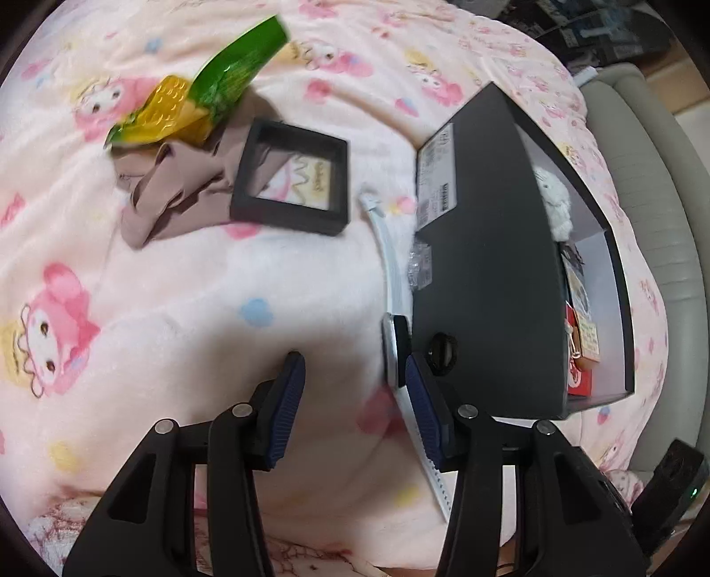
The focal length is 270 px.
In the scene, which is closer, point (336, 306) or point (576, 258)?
point (336, 306)

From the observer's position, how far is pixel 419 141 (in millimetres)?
202

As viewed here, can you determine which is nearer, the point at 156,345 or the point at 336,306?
the point at 156,345

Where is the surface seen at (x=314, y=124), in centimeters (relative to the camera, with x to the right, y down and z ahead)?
(-2.7, -11.8, 16.7)

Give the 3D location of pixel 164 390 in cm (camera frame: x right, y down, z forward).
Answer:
(-8.4, 4.4, 9.5)

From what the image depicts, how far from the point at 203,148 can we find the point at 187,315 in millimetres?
95

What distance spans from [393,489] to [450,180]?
7.32 inches

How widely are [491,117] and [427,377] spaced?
0.494 feet

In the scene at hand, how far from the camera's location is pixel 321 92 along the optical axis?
178 mm

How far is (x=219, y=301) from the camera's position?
111 millimetres

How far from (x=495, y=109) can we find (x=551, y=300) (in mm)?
123

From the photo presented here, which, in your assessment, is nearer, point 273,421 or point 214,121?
point 273,421

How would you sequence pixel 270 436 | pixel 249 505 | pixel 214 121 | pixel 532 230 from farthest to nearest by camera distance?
1. pixel 214 121
2. pixel 532 230
3. pixel 270 436
4. pixel 249 505

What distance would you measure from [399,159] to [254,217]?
0.129 meters

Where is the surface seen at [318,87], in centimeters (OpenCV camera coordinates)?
(-2.8, -16.7, 17.7)

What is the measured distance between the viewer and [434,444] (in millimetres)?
69

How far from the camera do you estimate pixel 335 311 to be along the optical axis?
5.49 inches

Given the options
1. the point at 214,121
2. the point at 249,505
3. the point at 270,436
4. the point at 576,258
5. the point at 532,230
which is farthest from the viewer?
the point at 576,258

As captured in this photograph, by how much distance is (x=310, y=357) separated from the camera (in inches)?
5.05

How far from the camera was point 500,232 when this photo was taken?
0.108 meters

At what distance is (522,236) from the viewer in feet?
0.313

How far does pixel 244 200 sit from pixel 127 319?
7.9cm

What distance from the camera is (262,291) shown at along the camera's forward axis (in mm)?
121
